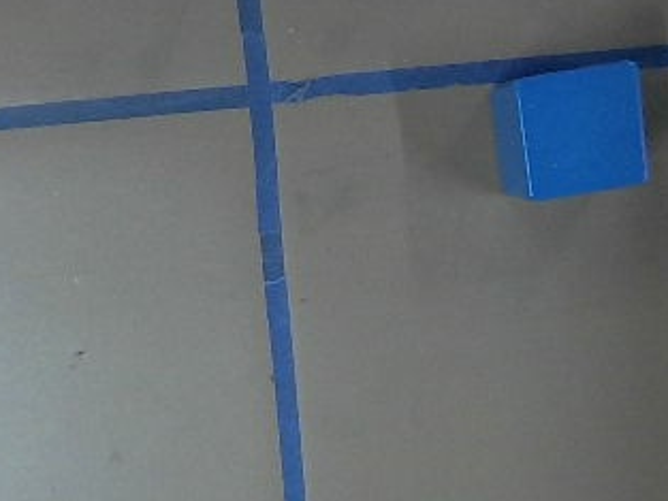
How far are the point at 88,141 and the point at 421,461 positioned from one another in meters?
0.21

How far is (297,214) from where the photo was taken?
0.45m

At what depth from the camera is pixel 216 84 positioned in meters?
0.45

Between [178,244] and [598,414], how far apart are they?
21.3cm

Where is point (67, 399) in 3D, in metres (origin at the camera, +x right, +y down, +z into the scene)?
(-0.125, 0.070, 0.457)

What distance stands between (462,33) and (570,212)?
94 millimetres

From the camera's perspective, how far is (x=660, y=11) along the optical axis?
1.485ft

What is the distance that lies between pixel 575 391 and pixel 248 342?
0.15 meters

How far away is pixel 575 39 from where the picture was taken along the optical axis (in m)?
0.45

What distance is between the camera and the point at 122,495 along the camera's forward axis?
0.46 m

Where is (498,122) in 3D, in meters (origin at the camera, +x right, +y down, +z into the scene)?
(0.071, -0.055, 0.443)

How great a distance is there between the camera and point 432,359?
0.46 m

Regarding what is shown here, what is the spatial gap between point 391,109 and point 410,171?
0.094 ft

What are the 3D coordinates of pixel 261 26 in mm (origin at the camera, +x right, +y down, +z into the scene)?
(-32, -98, 445)

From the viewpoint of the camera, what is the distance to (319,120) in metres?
0.45

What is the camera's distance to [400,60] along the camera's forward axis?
449mm

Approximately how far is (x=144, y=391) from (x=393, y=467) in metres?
0.12

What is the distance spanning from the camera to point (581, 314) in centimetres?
46.5
